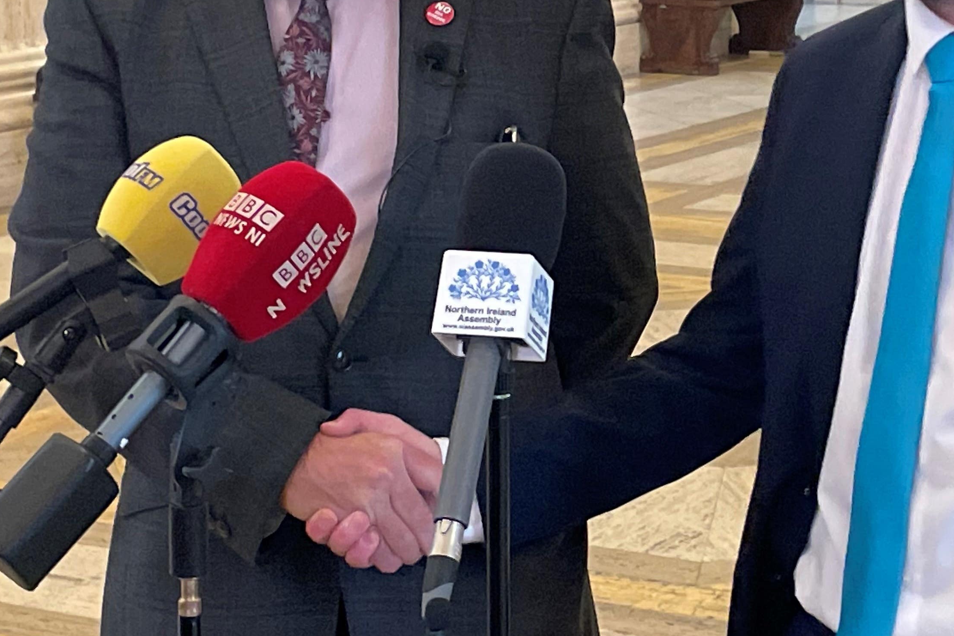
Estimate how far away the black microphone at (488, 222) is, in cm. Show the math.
Edges: (512, 142), (446, 627)
Real span parallel to the image plane ~ 36.2 cm
Apparent span = sqrt((512 - 446)**2 + (627 - 142)**2) = 489 px
Focal length ~ 2030 px
Depth = focal length * real span / apparent span = 2030 * 36.2 / 489 = 150.3 cm
